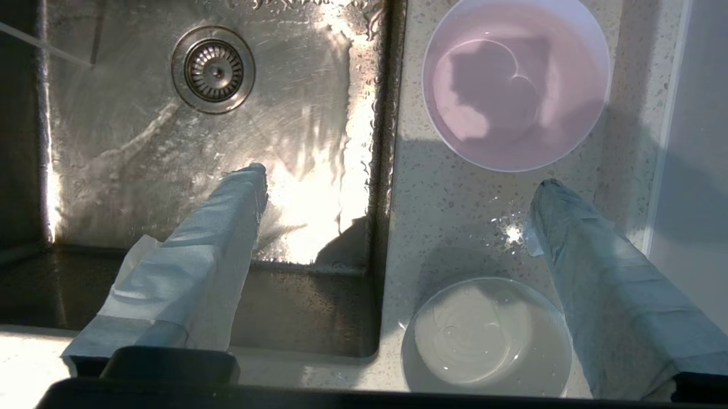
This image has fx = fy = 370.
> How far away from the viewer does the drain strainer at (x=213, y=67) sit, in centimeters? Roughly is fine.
Approximately 51 centimetres.
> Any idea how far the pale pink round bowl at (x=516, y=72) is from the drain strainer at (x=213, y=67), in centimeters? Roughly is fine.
Approximately 41 centimetres.
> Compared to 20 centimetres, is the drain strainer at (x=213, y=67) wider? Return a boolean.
False
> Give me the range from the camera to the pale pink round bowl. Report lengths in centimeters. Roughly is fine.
Approximately 27 centimetres.
